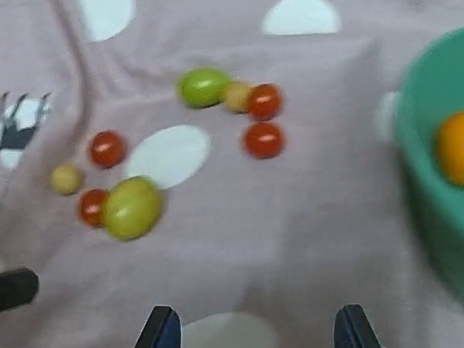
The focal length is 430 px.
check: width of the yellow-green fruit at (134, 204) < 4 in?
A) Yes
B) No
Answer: A) Yes
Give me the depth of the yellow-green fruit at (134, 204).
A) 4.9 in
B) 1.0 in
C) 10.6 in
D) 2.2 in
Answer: C) 10.6 in
